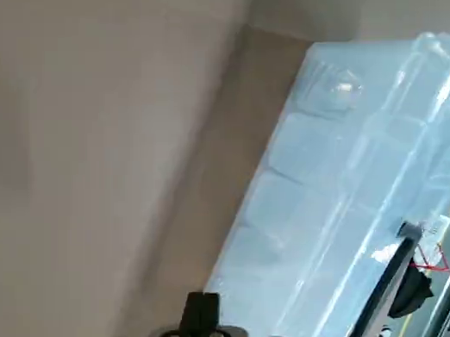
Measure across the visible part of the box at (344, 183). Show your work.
True size ≈ 16.0 cm
Edges: (266, 149), (440, 225)
Size in pixels = √((440 - 266)² + (225 - 149)²) = 190 px
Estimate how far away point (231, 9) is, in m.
0.23
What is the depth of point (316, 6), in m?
0.27
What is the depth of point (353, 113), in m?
0.23
